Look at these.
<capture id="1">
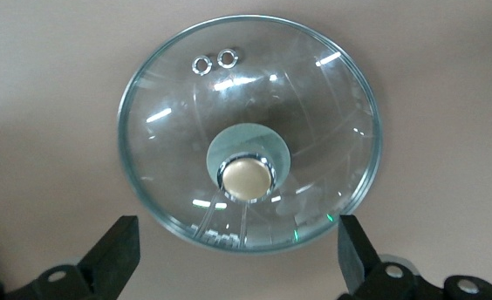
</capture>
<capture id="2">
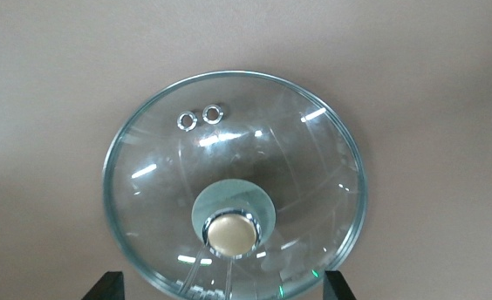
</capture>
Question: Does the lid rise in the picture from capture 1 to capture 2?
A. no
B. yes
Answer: A

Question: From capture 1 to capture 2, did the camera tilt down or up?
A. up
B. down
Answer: A

